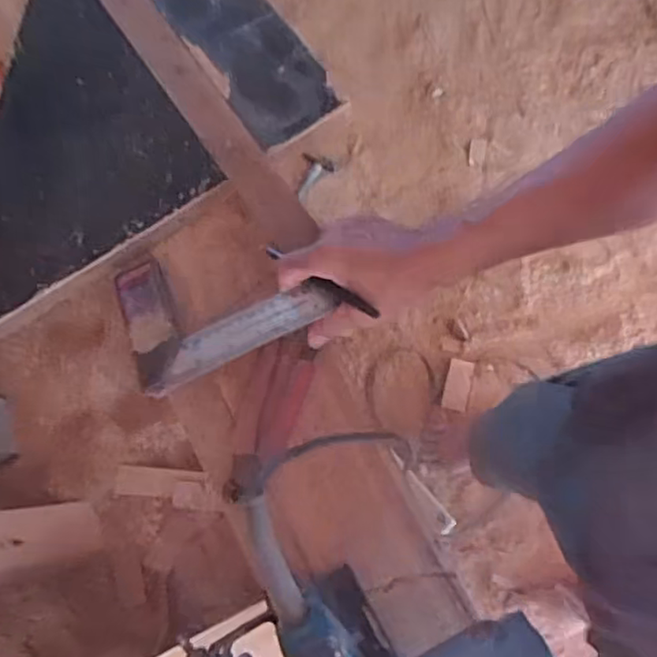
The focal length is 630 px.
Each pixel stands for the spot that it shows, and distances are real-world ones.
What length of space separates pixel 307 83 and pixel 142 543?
2.826 ft

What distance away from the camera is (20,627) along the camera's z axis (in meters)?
1.097

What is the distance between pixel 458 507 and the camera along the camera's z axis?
1202mm

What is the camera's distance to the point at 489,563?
3.841ft

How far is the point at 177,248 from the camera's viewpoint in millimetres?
592

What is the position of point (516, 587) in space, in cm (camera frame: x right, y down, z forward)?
(36.2, 49.7, 116.7)

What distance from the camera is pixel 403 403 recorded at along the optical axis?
4.136 feet

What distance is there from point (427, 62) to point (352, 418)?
3.702ft

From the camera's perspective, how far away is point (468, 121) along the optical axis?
4.541ft

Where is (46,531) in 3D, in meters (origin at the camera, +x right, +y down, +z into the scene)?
(-0.441, 0.321, 1.045)

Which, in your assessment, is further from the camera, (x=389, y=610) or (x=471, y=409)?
(x=471, y=409)

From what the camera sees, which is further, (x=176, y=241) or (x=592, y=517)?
(x=176, y=241)

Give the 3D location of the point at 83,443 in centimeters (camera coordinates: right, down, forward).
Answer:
(-43.0, 20.6, 117.2)

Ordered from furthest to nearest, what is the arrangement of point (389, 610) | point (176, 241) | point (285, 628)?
point (176, 241)
point (389, 610)
point (285, 628)

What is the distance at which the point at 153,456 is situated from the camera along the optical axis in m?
1.199

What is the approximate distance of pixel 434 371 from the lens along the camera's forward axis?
1.275 m

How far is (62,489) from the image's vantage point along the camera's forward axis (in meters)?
1.162

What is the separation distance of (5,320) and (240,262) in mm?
200

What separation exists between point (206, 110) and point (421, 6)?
1.090 metres

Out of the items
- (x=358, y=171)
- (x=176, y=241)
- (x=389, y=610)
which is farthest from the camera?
(x=358, y=171)

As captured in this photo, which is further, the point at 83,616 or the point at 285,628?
the point at 83,616

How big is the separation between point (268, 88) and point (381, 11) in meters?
1.042

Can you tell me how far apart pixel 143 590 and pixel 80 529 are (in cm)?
14.7
